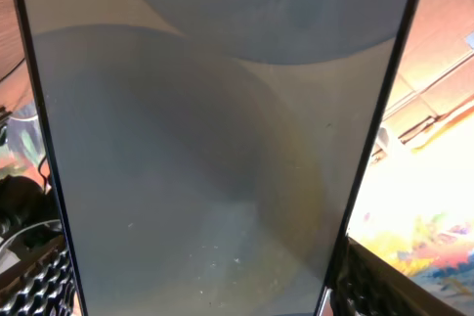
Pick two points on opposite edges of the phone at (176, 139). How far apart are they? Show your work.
Physical span: about 7.3 cm
Edge pixels: (44, 139), (373, 139)
Apparent span = 373 - 44 = 329 px
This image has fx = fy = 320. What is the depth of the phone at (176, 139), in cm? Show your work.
Depth = focal length * physical span / apparent span = 320 * 7.3 / 329 = 7.1 cm
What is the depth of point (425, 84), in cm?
86.8
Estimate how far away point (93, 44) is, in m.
0.062
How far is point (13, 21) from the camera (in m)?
0.387
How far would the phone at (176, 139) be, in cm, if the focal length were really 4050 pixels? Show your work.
Depth = focal length * physical span / apparent span = 4050 * 7.3 / 329 = 89.9 cm
